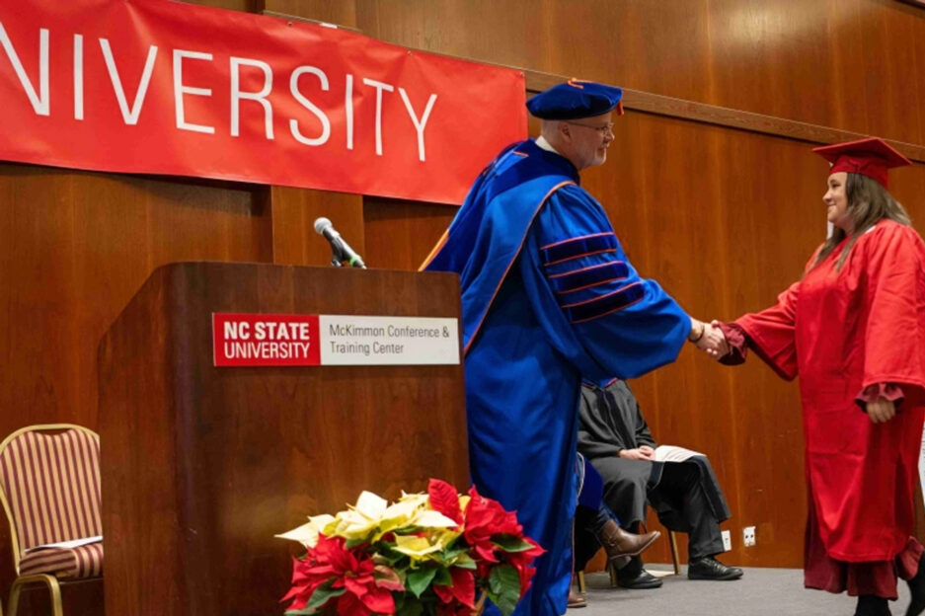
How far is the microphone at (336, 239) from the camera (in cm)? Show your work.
Edge pixels: (319, 217), (363, 269)
Physical size across the line of sight ≈ 13.6 cm
Apparent size = √((363 − 319)² + (269 − 217)²) = 68 px
Focal length ≈ 1130 px
Depth = focal length × physical size / apparent size = 1130 × 13.6 / 68 = 226.0 cm
